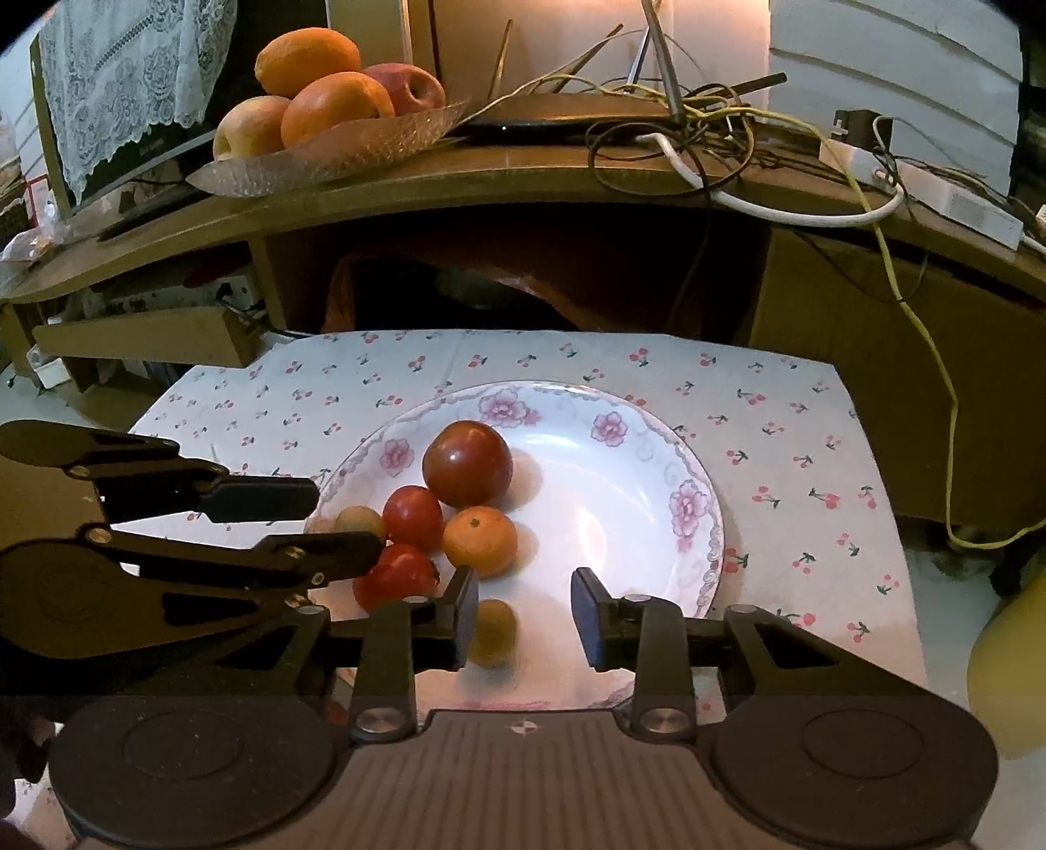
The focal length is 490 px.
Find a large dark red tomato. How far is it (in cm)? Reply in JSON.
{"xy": [466, 464], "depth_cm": 21.3}
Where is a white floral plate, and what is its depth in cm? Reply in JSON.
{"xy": [608, 491], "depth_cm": 23.0}
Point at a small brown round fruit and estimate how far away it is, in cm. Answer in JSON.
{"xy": [491, 647], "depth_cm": 17.0}
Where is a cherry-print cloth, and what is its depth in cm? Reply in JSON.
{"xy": [771, 426], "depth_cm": 26.2}
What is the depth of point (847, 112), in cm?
31.6
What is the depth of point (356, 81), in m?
0.24
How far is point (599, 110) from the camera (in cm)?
33.4
